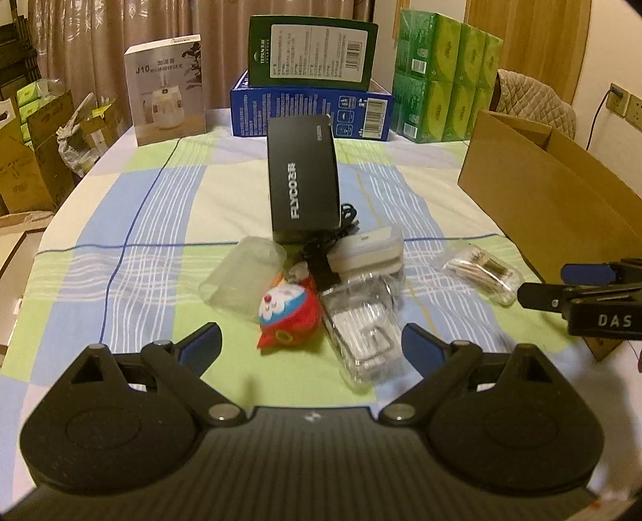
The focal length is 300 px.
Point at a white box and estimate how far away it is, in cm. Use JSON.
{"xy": [163, 71], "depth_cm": 38.3}
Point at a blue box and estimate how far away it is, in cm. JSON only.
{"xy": [357, 114], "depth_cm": 47.6}
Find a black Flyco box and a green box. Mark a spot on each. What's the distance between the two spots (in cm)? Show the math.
Black Flyco box: at (301, 160), depth ~ 18.6 cm
Green box: at (473, 39), depth ~ 40.6 cm
Gap in the image plane ~ 47.9 cm
Depth gap = 40.6 - 18.6 = 22.0 cm
Total distance = sqrt(gap in the image plane**2 + depth gap**2) = sqrt(47.9**2 + 22.0**2) = 52.7 cm
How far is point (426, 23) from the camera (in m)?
0.376
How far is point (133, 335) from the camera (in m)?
0.209
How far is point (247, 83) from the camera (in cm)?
42.6
